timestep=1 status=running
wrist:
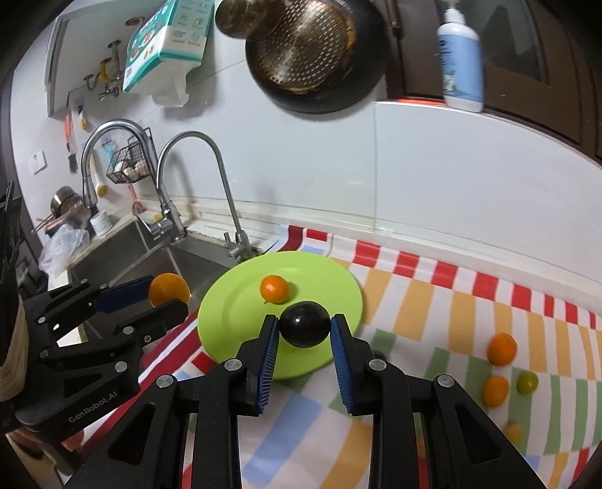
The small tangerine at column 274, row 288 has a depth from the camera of 29.8 cm.
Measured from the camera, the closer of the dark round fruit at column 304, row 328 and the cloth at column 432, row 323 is the dark round fruit.
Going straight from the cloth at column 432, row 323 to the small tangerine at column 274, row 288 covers 21.3 cm.
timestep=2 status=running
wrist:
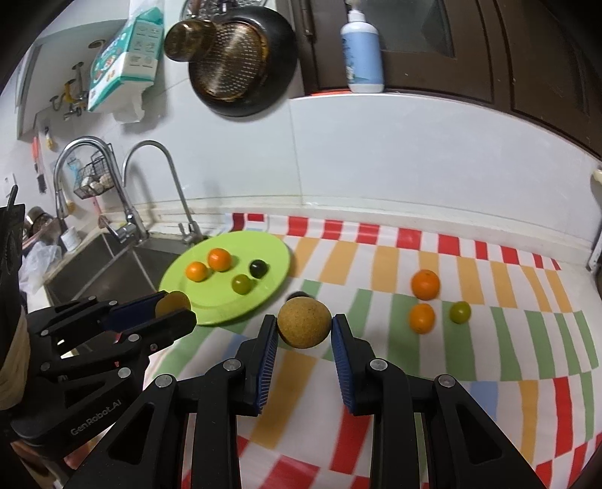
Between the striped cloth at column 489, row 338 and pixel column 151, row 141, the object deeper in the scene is pixel column 151, row 141.
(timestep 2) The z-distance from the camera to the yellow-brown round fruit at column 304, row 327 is 10.8 cm.
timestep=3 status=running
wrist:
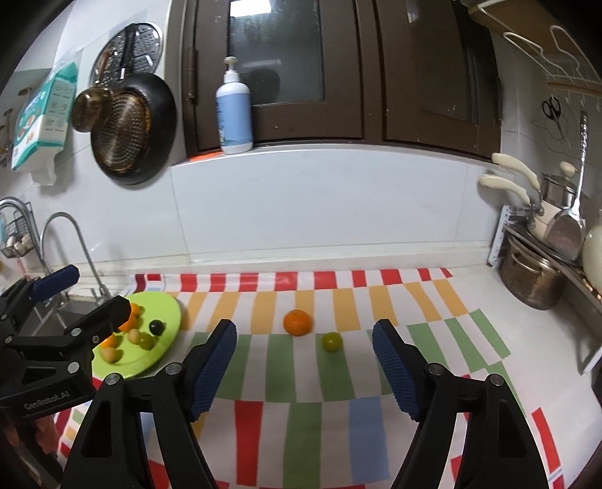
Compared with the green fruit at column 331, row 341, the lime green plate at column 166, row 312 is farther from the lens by 6.0 cm.
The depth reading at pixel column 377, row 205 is 41.6 cm.
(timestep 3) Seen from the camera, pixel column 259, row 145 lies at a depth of 40.6 cm.
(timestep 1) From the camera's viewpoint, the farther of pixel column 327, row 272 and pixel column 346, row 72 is pixel column 327, row 272.
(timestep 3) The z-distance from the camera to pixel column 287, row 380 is 26.9 cm.
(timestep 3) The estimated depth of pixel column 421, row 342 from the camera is 30.4 cm.
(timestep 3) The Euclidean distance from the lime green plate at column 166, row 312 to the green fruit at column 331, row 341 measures 29.6 cm.
